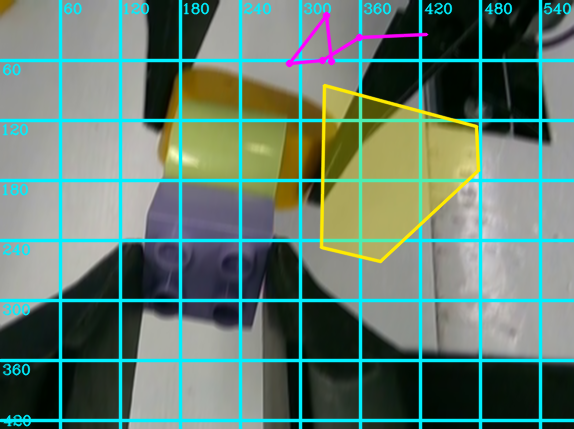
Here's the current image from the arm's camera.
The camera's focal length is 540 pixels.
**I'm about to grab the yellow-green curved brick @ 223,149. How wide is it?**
31 mm

